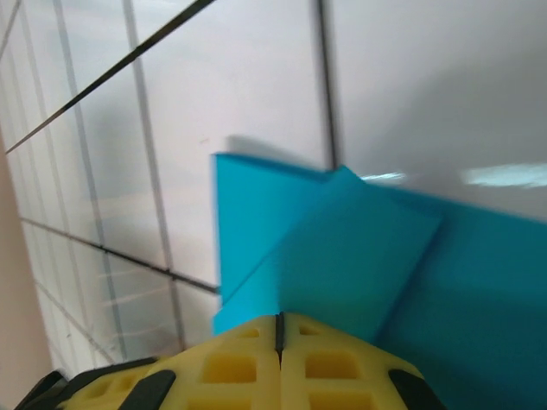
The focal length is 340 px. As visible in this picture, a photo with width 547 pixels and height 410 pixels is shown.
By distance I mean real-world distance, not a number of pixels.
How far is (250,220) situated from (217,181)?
18 mm

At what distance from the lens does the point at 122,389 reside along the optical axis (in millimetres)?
142

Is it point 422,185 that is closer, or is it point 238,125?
point 422,185

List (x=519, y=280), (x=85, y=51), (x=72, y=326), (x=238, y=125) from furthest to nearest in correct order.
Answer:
(x=72, y=326) → (x=85, y=51) → (x=238, y=125) → (x=519, y=280)

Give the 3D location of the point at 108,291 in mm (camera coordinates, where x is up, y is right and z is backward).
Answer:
(-62, -119, -243)

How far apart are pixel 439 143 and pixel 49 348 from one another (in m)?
0.69

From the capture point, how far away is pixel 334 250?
0.08 meters

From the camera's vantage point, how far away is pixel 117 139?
17.9cm

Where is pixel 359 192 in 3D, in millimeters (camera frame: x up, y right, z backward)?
(3, 19, -76)

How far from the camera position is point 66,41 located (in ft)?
0.70

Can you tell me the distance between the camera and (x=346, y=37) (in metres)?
0.07

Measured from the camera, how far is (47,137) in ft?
0.98

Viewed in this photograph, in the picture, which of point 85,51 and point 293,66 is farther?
point 85,51

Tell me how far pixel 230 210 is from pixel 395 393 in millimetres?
68

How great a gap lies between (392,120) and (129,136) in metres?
0.14

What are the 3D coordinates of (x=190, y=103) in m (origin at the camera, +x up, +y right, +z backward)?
(0.037, -0.030, -0.123)

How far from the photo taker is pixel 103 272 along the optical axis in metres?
0.24

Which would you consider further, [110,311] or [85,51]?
[110,311]

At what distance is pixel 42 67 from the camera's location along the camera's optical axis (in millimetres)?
265

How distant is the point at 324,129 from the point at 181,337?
0.13 meters

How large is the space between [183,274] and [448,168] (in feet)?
0.39

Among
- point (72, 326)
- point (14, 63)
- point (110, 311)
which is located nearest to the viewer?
point (110, 311)

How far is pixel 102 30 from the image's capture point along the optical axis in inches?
6.64
